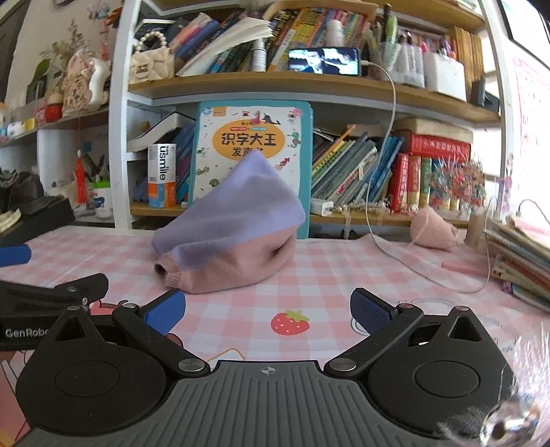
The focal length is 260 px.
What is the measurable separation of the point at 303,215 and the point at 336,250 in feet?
0.396

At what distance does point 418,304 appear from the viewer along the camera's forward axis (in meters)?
0.258

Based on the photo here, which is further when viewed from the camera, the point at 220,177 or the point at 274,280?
the point at 220,177

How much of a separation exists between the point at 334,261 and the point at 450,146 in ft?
1.500

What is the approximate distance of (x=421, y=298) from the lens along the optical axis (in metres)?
0.270

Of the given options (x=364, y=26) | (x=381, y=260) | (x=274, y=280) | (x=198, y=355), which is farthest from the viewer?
(x=364, y=26)

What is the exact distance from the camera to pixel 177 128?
1.772 feet

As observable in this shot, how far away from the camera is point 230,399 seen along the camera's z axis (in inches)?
1.77

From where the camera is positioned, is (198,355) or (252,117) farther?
(252,117)

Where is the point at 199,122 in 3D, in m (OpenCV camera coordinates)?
(-0.141, -0.225, 0.493)

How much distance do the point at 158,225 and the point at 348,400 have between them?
1.969 feet

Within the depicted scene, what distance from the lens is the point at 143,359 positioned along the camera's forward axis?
0.054 meters

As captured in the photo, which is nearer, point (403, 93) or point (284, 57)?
point (403, 93)

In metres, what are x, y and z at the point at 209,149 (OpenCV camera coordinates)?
(-0.117, -0.163, 0.494)

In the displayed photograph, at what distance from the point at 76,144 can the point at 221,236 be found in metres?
0.845

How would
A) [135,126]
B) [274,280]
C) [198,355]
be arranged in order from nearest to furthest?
1. [198,355]
2. [274,280]
3. [135,126]

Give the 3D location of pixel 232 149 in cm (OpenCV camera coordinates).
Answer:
(-6.9, -16.1, 49.2)

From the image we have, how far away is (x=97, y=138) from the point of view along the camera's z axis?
0.760 m

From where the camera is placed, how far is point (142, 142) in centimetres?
50.9

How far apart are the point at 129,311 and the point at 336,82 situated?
50.6 cm

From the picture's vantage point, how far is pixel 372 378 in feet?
0.162

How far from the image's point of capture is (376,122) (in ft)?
1.953

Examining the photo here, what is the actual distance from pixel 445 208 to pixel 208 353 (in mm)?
592
